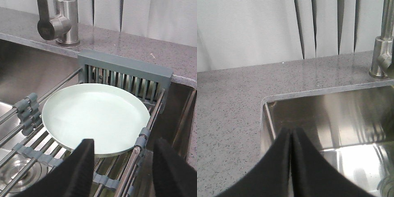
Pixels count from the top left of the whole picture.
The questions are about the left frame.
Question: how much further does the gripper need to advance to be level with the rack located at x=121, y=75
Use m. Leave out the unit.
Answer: 0.332

